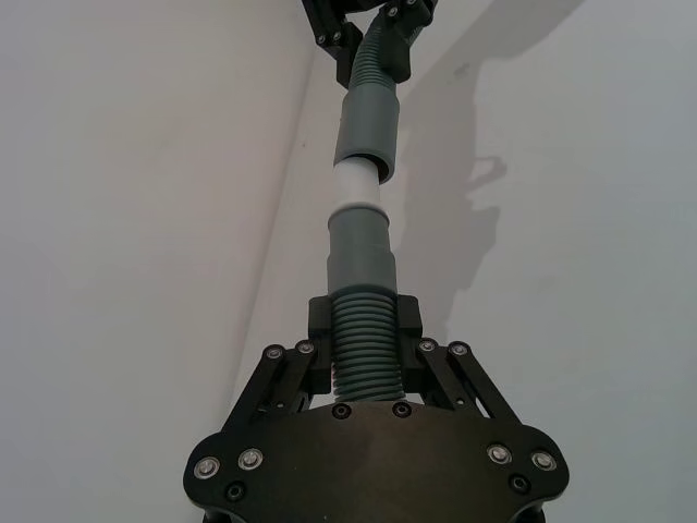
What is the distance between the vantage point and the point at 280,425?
119mm

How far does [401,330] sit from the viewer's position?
16.3 cm

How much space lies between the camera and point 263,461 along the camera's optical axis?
0.110m

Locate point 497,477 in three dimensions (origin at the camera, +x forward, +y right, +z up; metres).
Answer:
(0.102, 0.036, -0.051)

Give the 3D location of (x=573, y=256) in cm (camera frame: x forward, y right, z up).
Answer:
(27.0, 14.3, 0.4)

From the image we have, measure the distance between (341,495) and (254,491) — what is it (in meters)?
0.021

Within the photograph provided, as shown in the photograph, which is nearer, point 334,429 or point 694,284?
point 334,429

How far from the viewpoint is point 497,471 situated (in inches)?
4.07

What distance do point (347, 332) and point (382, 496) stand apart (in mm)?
70

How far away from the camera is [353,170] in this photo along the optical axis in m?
0.197

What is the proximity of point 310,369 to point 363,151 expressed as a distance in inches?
4.14

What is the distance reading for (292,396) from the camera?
13.9 cm

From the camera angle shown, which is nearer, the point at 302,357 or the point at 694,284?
the point at 302,357

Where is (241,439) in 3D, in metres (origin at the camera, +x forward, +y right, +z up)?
(0.115, -0.029, -0.047)

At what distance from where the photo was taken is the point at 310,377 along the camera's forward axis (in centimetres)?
15.0

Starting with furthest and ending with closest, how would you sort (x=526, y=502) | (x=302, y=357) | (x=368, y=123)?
(x=368, y=123)
(x=302, y=357)
(x=526, y=502)

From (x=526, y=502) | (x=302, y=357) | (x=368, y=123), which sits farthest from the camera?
(x=368, y=123)

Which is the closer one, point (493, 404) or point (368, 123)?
point (493, 404)

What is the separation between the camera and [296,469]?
10.8 cm

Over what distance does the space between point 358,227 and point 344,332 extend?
0.046m

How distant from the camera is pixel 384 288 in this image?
0.560 feet

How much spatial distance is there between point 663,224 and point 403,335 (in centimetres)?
18.1
